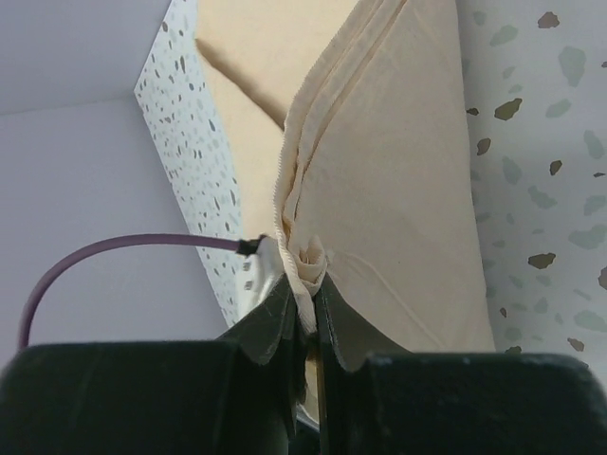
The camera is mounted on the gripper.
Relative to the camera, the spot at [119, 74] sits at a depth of 0.712 m.
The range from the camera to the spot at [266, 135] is 0.443 m.
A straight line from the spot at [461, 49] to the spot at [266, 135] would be 0.248 m long.
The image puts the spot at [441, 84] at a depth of 0.219 m.
